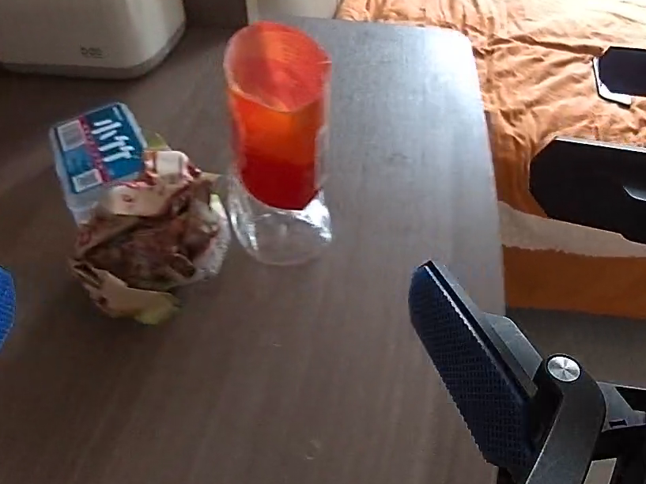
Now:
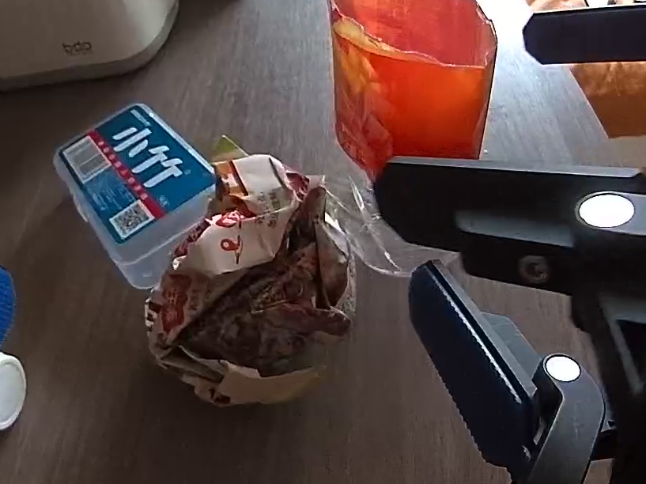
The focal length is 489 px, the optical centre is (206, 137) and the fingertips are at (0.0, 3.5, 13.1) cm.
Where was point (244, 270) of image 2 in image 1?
[134, 217]
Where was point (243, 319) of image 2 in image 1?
[123, 246]
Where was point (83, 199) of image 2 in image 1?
[61, 162]
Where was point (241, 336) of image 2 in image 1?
[121, 259]
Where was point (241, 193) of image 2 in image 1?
[152, 172]
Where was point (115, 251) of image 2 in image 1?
[70, 199]
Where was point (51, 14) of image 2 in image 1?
[74, 22]
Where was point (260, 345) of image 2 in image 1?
[132, 267]
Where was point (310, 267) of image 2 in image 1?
[178, 227]
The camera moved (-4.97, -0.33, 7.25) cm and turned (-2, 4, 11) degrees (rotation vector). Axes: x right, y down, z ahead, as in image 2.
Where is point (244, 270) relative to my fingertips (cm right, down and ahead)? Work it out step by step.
In image 1: (134, 217)
Lens distortion: small
Corrected for the turn = (134, 217) rotated by (2, -4, -11) degrees = (115, 216)
Shift in x = 115 - 244 = -129 px
Pixels from centre = 115 - 206 = -91 px
Depth = (focal length * move right - pixels from centre * move ahead) / shift = (489 * (-4.97) - (-91) * 7.25) / (-129) = (-2430.33 - (-659.75)) / (-129) = -1770.58 / (-129) = 13.7 cm
Right of the camera = (x - centre x) * depth / focal length = (244 - 206) * 13.7 / 489 = 1.1 cm
Down from the camera = (y - centre y) * depth / focal length = (270 - 137) * 13.7 / 489 = 3.7 cm
Offset = (right, down, depth) - fingertips = (1.1, 3.7, 13.7) - (0.0, 3.5, 13.1) = (1.1, 0.2, 0.6) cm
Between the fingers? maybe
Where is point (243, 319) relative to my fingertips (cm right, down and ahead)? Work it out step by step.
In image 1: (123, 246)
Lens distortion: small
Corrected for the turn = (123, 246) rotated by (2, -4, -11) degrees = (109, 247)
Shift in x = 109 - 243 = -134 px
Pixels from centre = 109 - 206 = -97 px
Depth = (focal length * move right - pixels from centre * move ahead) / shift = (489 * (-4.97) - (-97) * 7.25) / (-134) = (-2430.33 - (-703.25)) / (-134) = -1727.08 / (-134) = 12.9 cm
Right of the camera ≈ 1.0 cm
Down from the camera ≈ 5.1 cm
Offset = (right, down, depth) - fingertips = (1.0, 5.1, 12.9) - (0.0, 3.5, 13.1) = (1.0, 1.6, -0.2) cm
Between the fingers? maybe
